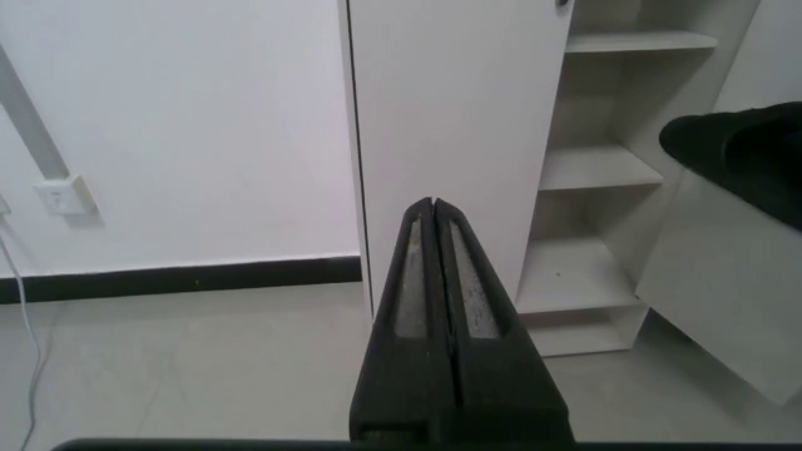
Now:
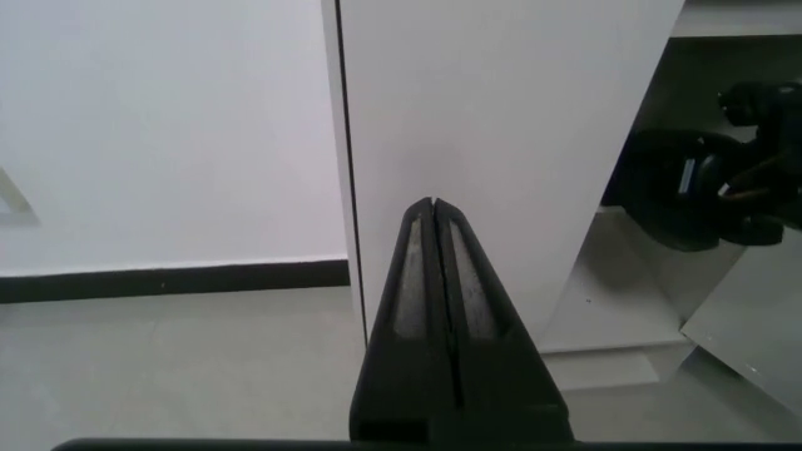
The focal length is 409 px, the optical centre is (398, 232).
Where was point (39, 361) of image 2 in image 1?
[94, 344]
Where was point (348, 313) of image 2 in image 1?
[358, 306]
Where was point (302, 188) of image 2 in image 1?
[319, 192]
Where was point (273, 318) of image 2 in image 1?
[293, 307]
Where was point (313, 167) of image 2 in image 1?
[328, 174]
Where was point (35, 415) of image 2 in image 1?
[94, 385]
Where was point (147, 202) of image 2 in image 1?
[193, 206]
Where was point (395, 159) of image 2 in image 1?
[393, 138]
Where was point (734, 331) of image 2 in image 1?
[667, 284]
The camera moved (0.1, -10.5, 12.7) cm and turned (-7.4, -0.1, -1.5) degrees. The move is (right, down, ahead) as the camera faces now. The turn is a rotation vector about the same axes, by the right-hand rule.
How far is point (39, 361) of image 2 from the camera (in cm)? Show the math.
In image 1: (94, 344)
Lens distortion: small
With the camera's turn undone = (94, 344) rotated by (7.4, 0.1, 1.5) degrees = (101, 281)
Parallax in y = 281 - 361 = -80 px
Pixels from centre = 281 - 232 = 49 px
Depth = (focal length * move down - pixels from centre * move ahead) / parallax = (409 * (-10.5) - 49 * 12.7) / (-80) = (-4294.5 - 622.3) / (-80) = -4916.8 / (-80) = 61.5 cm
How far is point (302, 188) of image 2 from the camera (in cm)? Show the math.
In image 1: (319, 192)
Lens distortion: small
With the camera's turn undone = (319, 192) rotated by (7.4, 0.1, 1.5) degrees = (320, 136)
Parallax in y = 136 - 188 = -52 px
Pixels from centre = 136 - 232 = -96 px
Depth = (focal length * move down - pixels from centre * move ahead) / parallax = (409 * (-10.5) - (-96) * 12.7) / (-52) = (-4294.5 - (-1219.2)) / (-52) = -3075.3 / (-52) = 59.1 cm
